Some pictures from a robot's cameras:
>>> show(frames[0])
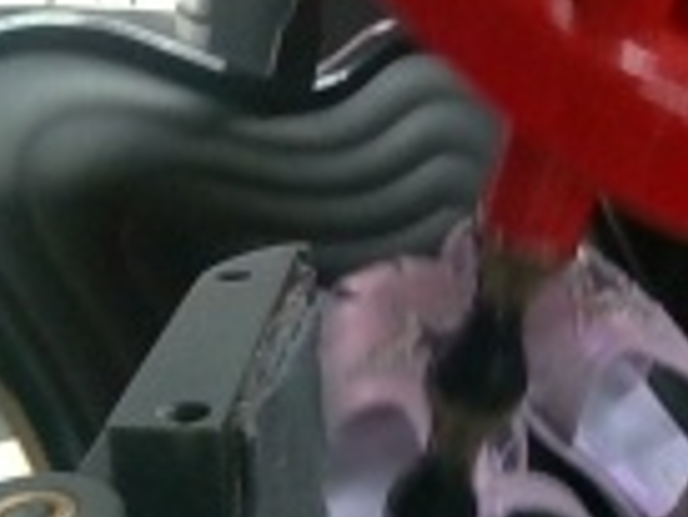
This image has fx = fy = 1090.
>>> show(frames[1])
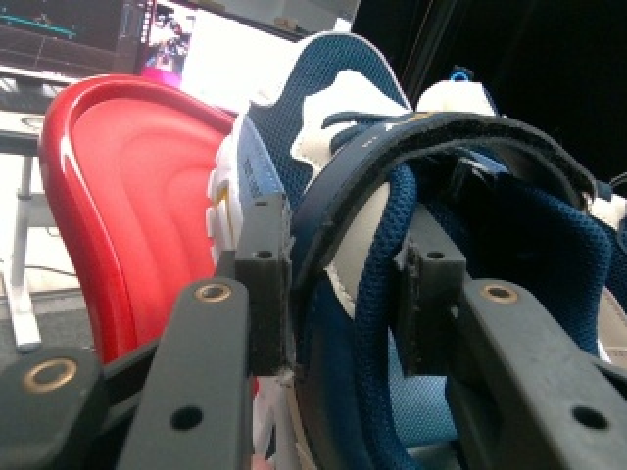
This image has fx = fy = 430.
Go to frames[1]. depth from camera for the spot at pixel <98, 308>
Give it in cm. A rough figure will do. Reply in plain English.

18 cm from the camera.

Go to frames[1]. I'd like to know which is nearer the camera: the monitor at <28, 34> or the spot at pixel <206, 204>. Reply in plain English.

It's the spot at pixel <206, 204>.

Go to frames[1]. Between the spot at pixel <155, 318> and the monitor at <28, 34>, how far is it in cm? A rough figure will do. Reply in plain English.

About 146 cm apart.

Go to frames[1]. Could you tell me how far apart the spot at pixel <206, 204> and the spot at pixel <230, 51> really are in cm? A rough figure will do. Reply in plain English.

Just about 164 cm.

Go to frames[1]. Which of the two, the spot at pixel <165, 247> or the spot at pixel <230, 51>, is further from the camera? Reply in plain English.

That's the spot at pixel <230, 51>.

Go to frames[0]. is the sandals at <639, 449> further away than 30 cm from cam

Yes

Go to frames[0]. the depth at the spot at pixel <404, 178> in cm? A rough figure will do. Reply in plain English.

I'd say 41 cm.

